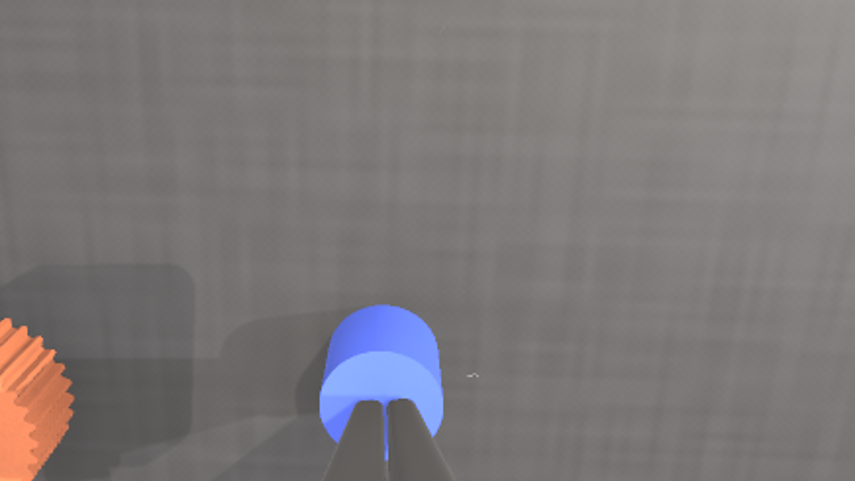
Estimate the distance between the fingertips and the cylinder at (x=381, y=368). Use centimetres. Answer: ~1.4 cm
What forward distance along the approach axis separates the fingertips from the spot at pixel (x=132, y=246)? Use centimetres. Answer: ~2.7 cm
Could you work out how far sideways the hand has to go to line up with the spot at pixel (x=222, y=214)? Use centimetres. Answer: left 3.9 cm
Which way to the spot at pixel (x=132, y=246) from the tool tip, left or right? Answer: left
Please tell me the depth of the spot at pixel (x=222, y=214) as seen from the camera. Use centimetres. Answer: ~17.9 cm
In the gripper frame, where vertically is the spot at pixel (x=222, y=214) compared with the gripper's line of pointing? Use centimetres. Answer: up 4.1 cm
